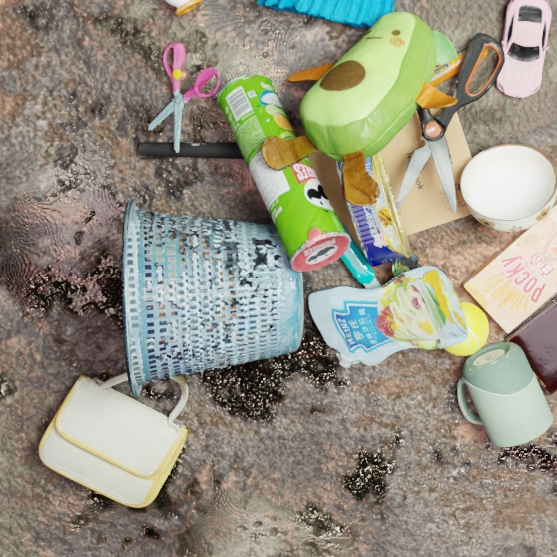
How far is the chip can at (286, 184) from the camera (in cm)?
104.1
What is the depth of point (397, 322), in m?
1.095
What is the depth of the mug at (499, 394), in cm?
113.7
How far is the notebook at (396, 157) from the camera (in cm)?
112.7
